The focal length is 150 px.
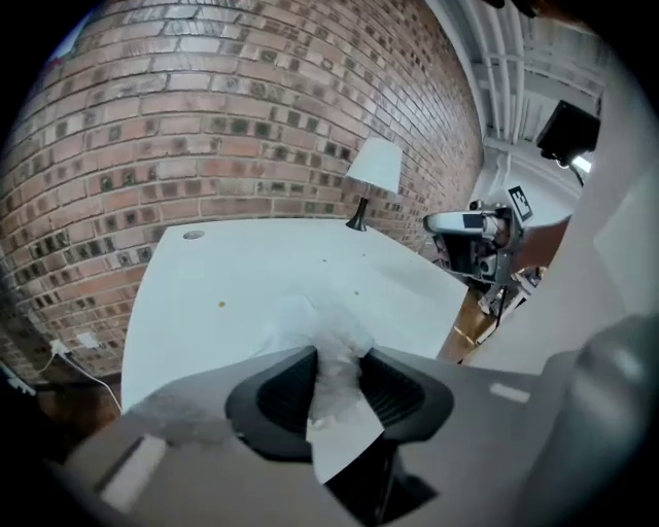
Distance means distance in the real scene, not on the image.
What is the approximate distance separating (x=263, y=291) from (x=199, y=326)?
0.352ft

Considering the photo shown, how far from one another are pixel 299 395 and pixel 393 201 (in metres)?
1.069

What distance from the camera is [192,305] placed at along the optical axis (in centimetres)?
17.7

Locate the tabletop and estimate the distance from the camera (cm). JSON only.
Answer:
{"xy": [238, 277], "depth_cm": 25.0}

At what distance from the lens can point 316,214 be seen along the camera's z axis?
651 millimetres

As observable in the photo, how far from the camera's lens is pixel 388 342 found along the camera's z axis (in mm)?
212

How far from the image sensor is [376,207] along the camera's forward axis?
85.5cm

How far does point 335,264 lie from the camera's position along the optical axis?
366 millimetres

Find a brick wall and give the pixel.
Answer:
(205,135)

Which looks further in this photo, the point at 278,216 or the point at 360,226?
the point at 360,226

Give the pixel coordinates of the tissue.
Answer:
[308,323]

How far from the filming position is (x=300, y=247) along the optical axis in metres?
0.393

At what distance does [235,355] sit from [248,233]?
34.2cm

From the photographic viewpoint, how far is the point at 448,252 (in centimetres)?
21.1

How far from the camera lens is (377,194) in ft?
2.618

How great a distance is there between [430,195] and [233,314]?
5.222 ft

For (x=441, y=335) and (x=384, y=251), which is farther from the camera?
(x=384, y=251)

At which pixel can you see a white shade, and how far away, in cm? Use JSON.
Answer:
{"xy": [372, 166], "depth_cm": 47.8}

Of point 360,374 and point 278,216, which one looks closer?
point 360,374

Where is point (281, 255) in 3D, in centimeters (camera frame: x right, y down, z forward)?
(-11.9, -2.9, 34.2)

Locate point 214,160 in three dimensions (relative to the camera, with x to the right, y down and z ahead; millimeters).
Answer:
(-338, -309, 324)
